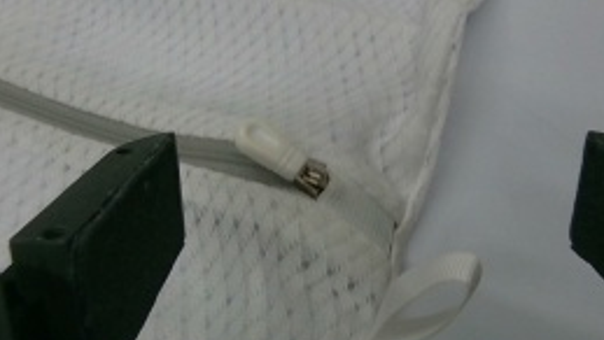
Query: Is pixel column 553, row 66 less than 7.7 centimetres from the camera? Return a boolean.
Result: False
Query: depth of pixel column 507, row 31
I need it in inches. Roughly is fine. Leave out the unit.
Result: 7
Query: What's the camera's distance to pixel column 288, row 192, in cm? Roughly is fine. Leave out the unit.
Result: 15
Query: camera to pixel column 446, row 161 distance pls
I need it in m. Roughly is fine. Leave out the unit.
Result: 0.16
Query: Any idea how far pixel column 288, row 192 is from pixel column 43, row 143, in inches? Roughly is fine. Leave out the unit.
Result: 3
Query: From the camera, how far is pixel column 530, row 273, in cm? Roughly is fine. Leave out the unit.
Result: 14
